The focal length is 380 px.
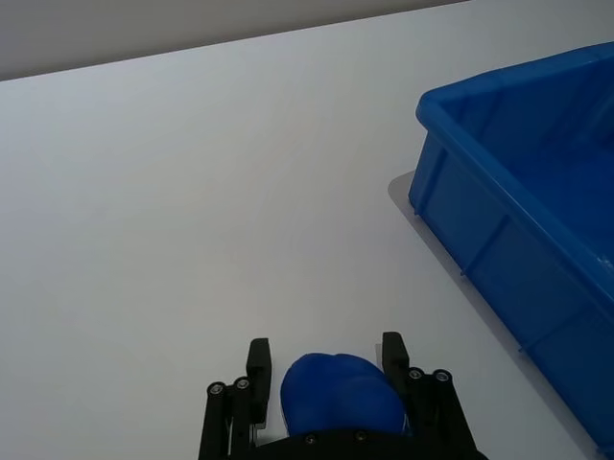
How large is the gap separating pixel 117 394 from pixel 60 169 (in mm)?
148

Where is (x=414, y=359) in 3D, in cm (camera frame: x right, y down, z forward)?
(5.0, 6.4, 17.8)

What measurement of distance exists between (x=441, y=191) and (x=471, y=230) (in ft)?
0.084

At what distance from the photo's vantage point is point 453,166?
17.8 centimetres

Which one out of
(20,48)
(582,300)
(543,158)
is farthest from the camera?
(20,48)

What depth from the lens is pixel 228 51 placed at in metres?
0.322

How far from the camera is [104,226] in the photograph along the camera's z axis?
0.687ft

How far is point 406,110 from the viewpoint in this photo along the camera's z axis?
290 mm

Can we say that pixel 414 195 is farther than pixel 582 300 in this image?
Yes

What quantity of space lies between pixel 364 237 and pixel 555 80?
137mm

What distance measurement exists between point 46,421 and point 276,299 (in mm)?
106

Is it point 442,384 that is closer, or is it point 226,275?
point 442,384

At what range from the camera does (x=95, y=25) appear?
0.309 metres

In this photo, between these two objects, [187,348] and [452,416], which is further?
[187,348]

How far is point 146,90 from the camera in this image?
0.283 metres

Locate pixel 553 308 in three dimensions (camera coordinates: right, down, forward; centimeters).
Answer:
(9.9, 3.4, 15.2)

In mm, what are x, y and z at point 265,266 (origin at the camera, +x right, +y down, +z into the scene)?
(-23, 22, 201)

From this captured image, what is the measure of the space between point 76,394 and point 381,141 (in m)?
0.227

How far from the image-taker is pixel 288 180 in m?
0.240

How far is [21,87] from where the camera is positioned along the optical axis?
0.900 ft

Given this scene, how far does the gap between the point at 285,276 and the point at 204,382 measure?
6.3cm

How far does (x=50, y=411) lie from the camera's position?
0.503 ft

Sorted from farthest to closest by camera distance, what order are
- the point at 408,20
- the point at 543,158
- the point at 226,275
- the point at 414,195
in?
the point at 408,20
the point at 543,158
the point at 414,195
the point at 226,275
